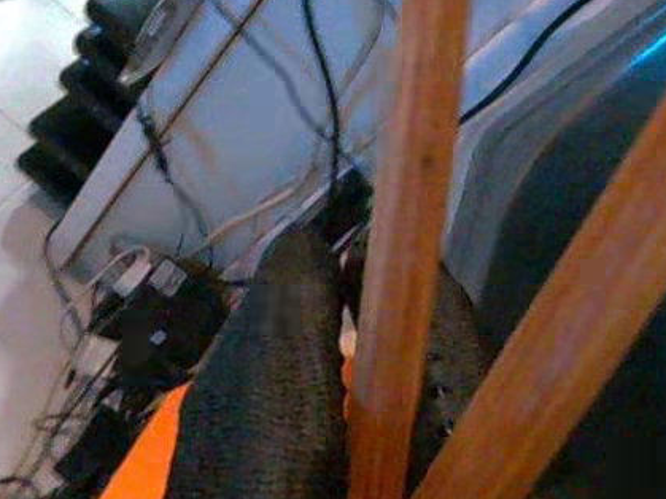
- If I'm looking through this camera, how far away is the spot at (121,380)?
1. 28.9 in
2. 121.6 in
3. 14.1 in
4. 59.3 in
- 1. 28.9 in
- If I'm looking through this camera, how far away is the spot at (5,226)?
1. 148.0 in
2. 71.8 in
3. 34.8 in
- 3. 34.8 in
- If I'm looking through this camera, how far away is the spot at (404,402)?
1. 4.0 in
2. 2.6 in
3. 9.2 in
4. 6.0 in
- 2. 2.6 in
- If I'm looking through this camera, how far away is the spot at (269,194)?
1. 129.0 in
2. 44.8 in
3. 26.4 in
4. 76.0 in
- 3. 26.4 in
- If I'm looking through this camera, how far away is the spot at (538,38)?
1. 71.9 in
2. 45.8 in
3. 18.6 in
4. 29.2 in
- 3. 18.6 in
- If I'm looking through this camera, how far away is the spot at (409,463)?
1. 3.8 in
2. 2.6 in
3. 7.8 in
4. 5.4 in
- 2. 2.6 in
